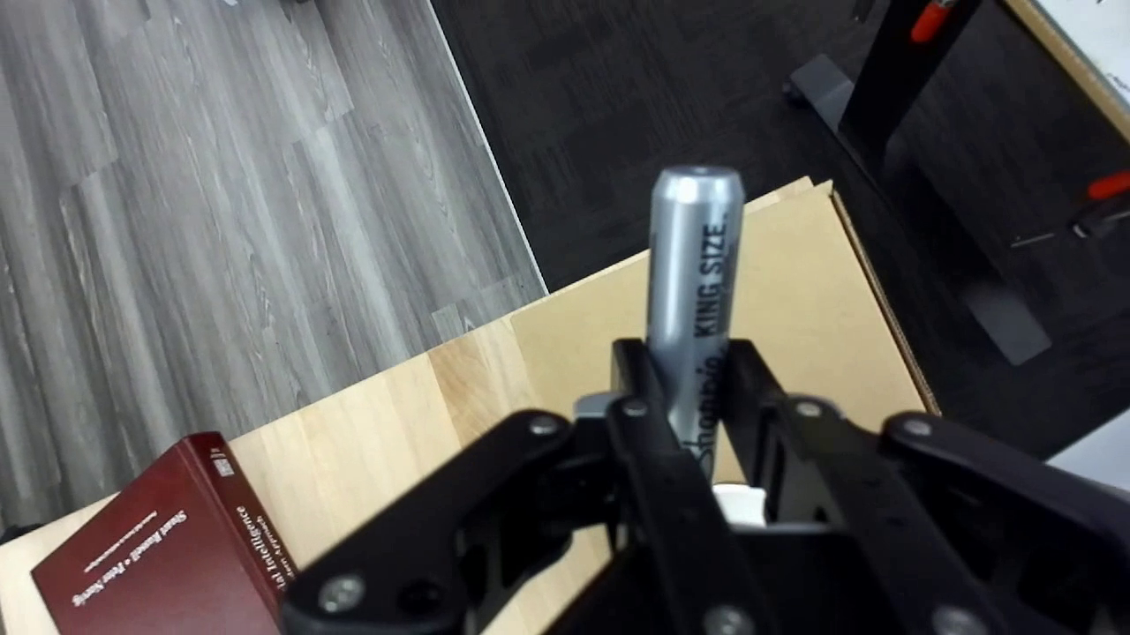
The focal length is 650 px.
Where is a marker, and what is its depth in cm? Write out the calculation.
Position in the image: (696, 192)
Edges: (647, 314), (729, 324)
Apparent span = sqrt((729 - 647)^2 + (324 - 314)^2) = 83 px
True span: about 2.0 cm
Distance from the camera = focal length * true span / apparent span = 650 * 2.0 / 83 = 15.7 cm
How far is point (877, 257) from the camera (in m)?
1.241
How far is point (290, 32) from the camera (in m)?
1.564
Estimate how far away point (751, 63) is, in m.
1.311
